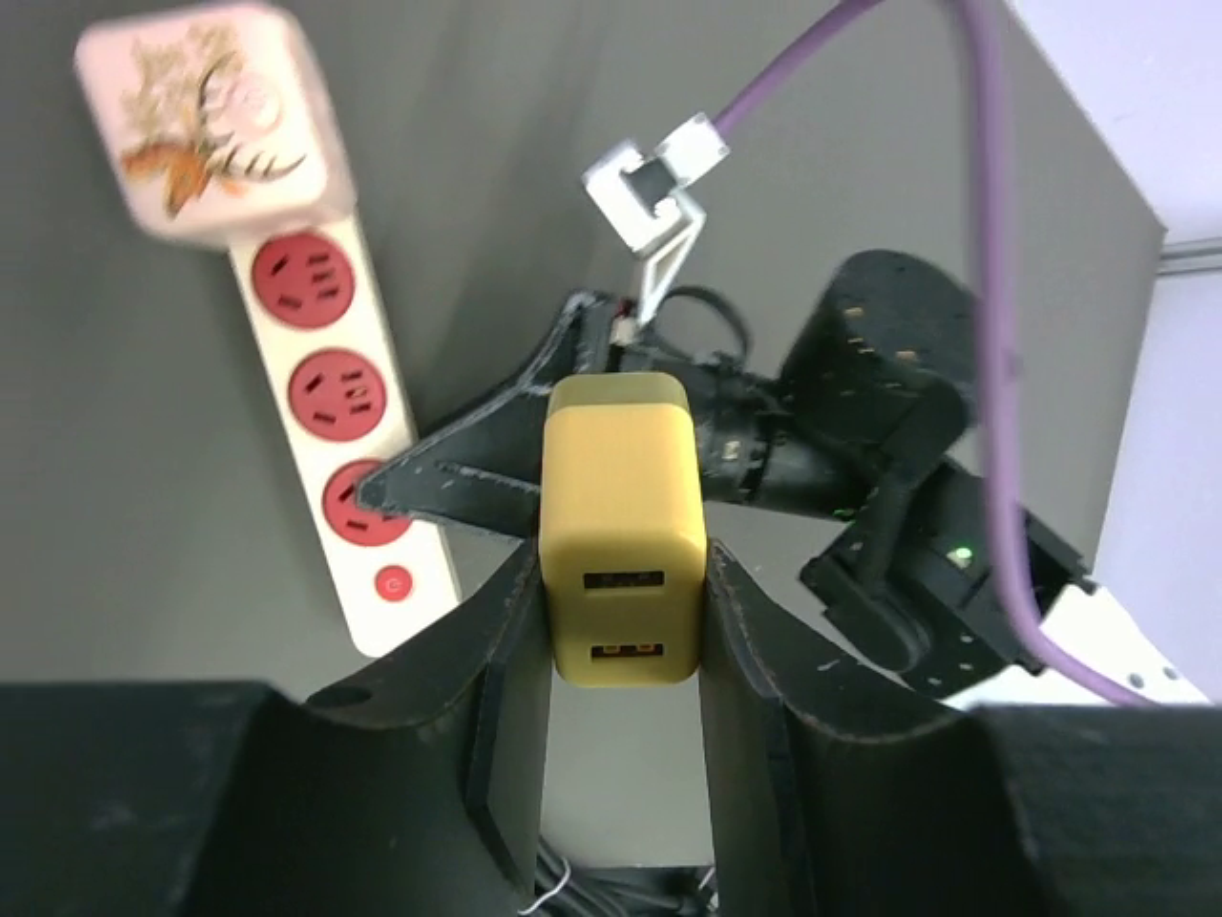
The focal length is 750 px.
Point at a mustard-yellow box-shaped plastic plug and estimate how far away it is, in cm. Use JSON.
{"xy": [615, 488], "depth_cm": 12.2}
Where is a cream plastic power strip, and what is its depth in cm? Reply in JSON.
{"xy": [340, 411], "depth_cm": 29.9}
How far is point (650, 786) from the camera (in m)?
0.45
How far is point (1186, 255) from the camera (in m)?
0.85
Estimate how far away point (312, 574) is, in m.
0.33
